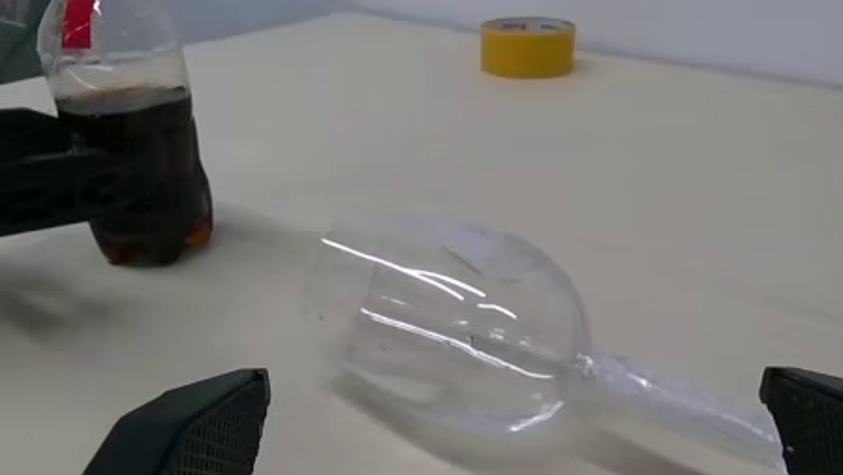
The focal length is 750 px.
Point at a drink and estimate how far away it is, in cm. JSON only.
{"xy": [143, 124], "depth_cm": 34.5}
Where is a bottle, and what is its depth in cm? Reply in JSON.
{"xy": [109, 49], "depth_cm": 32.7}
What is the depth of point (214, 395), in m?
0.087
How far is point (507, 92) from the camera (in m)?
0.690
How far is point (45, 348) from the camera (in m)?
0.335
